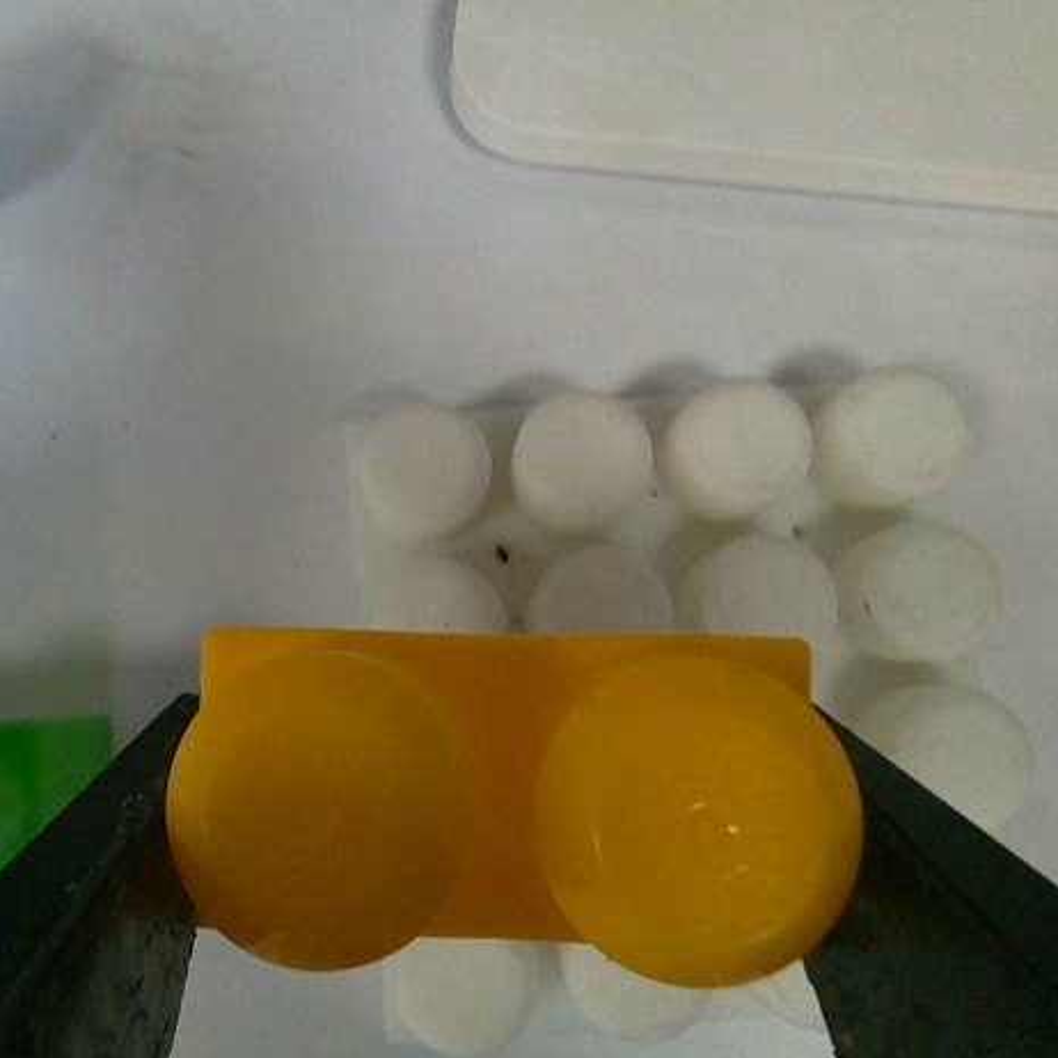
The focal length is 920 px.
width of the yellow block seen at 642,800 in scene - 3.0 centimeters.
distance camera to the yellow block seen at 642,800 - 7.5 centimeters.
